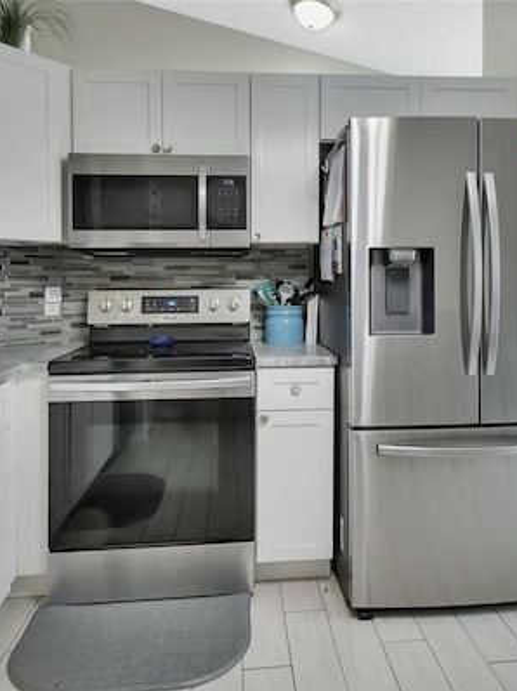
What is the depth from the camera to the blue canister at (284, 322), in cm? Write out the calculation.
Edges: (284, 305), (284, 345)
True size parallel to the image plane ≈ 19.0 cm
Apparent size = 345 - 305 = 40 px
Focal length ≈ 630 px
Depth = focal length * true size / apparent size = 630 * 19.0 / 40 = 299.2 cm
